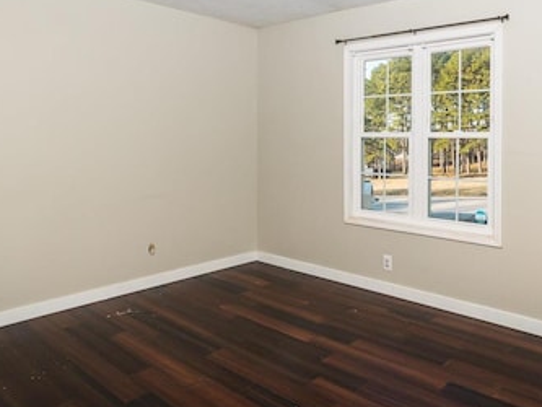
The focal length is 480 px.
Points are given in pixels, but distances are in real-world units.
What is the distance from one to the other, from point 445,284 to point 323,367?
1367mm

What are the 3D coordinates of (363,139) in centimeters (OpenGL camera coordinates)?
(88, 61, -435)

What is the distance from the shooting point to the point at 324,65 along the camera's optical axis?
4464mm

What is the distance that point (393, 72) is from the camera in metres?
4.03

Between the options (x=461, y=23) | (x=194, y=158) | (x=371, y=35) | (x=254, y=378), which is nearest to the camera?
(x=254, y=378)

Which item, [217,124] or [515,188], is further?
[217,124]

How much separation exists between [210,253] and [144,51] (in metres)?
2.02

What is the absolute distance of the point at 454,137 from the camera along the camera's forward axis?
142 inches

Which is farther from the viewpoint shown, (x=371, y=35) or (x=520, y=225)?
(x=371, y=35)

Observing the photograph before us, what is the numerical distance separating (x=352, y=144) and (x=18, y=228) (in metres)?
2.73

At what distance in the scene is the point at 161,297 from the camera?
168 inches

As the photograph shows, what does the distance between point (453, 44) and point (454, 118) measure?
580mm

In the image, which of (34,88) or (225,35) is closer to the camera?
(34,88)

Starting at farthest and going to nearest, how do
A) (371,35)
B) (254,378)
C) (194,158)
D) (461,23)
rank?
1. (194,158)
2. (371,35)
3. (461,23)
4. (254,378)

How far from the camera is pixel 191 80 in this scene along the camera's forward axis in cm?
462

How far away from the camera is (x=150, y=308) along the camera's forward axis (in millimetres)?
4013

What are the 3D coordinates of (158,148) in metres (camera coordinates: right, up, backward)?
(-0.99, 0.51, -4.49)

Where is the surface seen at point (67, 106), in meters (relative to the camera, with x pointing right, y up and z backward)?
(-1.55, 0.77, -3.93)

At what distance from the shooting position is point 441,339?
3.17 m

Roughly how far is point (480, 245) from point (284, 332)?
5.20ft

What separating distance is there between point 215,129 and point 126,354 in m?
2.36

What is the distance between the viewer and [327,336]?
131 inches

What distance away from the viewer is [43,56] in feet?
12.4
